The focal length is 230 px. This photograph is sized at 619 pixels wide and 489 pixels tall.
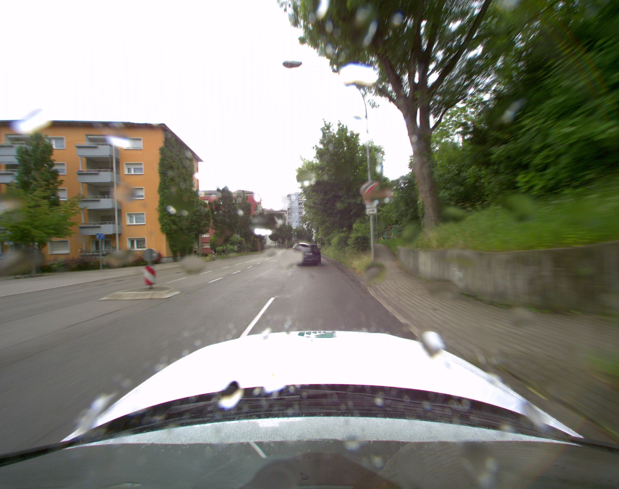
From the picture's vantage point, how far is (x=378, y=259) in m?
13.4

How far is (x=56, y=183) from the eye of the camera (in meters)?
22.7

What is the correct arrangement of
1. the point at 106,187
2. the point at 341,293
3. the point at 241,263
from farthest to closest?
the point at 106,187
the point at 241,263
the point at 341,293

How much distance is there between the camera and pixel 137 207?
25.6 m

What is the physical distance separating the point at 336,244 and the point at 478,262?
53.9 feet

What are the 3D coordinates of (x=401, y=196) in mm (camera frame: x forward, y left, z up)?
(10610, -4000, 2111)

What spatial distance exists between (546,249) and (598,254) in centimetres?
62

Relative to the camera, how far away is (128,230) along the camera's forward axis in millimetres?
25481

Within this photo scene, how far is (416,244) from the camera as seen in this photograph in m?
8.82

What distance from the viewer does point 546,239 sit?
14.4ft

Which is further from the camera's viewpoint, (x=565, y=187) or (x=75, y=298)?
(x=75, y=298)

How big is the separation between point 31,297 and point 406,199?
14869 mm

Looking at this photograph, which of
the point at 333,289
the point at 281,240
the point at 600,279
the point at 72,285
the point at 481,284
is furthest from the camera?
the point at 281,240

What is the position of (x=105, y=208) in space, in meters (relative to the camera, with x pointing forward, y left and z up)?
(24.20, 21.78, 3.55)

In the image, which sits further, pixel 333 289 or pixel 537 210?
pixel 333 289

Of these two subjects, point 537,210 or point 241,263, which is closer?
point 537,210

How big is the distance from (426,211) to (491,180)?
9.61 feet

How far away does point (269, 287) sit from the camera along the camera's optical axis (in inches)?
327

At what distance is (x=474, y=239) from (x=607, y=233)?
2132 mm

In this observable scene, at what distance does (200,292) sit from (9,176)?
3254 cm

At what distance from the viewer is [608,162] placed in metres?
5.41

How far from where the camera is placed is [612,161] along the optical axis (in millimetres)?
5814

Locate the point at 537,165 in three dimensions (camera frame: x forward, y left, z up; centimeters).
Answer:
(679, -655, 225)
